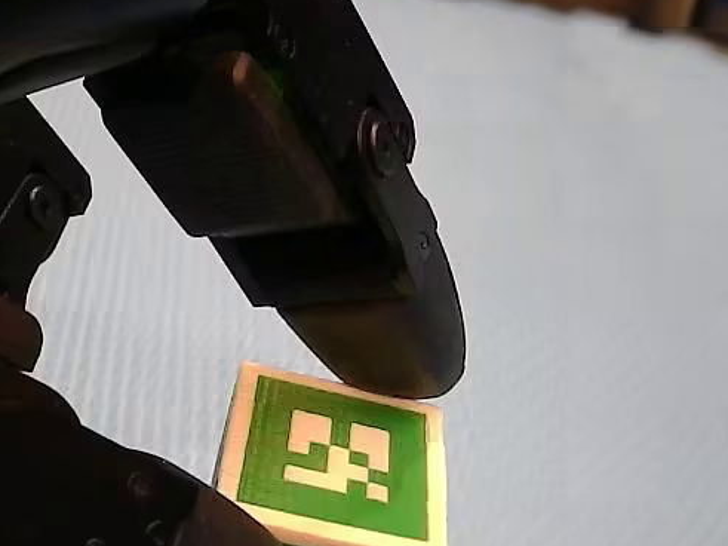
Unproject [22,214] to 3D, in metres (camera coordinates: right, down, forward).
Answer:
(-0.045, -0.008, 0.128)

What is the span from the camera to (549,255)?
13.54 inches

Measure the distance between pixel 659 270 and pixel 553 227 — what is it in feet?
0.14

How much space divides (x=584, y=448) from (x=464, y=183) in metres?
0.15

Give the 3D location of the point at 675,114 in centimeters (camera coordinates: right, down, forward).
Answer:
(16.6, -8.6, 50.2)

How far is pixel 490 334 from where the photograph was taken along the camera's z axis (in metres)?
0.29

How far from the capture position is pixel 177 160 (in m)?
0.12

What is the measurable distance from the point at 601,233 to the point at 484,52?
18.0 centimetres

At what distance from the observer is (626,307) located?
32.4cm

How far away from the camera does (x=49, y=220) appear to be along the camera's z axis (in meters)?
0.13

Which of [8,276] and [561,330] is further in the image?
[561,330]

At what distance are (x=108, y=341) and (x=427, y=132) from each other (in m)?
0.20

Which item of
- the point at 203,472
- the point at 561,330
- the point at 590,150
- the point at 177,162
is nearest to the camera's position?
the point at 177,162

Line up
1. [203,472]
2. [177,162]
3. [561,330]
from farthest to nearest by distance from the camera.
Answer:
[561,330]
[203,472]
[177,162]

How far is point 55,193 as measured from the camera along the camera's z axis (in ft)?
0.44

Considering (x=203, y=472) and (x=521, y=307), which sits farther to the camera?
(x=521, y=307)

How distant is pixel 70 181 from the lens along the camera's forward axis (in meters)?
0.14

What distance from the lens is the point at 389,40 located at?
1.642 ft

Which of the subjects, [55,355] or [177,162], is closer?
[177,162]

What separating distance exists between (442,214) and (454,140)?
0.228ft

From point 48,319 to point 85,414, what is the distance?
0.04 meters

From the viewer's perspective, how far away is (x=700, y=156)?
461mm

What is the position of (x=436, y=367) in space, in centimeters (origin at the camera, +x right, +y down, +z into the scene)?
(1.1, 1.4, 14.8)
